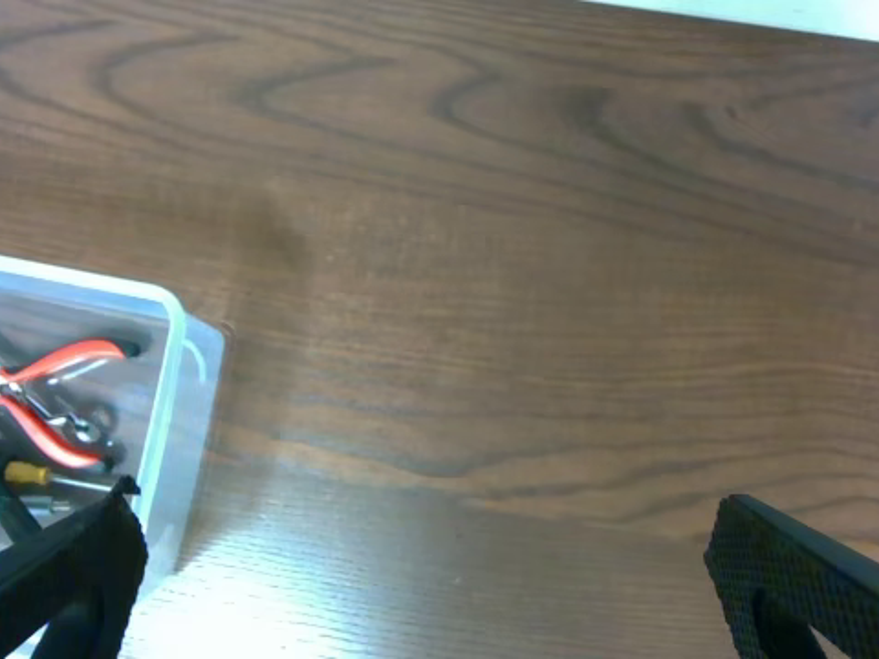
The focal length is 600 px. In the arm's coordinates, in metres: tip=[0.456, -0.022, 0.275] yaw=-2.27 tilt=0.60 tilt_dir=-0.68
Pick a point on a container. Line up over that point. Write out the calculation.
Container: at (30, 304)
Spot straight below the gripper: (429, 459)
Error right in the picture ≈ -0.267 m
Error up in the picture ≈ 0.098 m
Picture right, in the arm's axes = (cos(yaw), sin(yaw)) = (cos(-2.27), sin(-2.27)) = (-0.644, -0.765)
Picture up, in the arm's axes = (-sin(yaw), cos(yaw)) = (0.765, -0.644)
Move = error right × picture right + error up × picture up = -0.267 × (-0.644, -0.765) + 0.098 × (0.765, -0.644) = (0.247, 0.141) m
Target = tip + move = (0.456, -0.022) + (0.247, 0.141) = (0.703, 0.119) m
Length of the move = √(0.247² + 0.141²) = 0.284 m
Lined up already (within 0.02 m)? 0.284 ≥ 0.02, so no
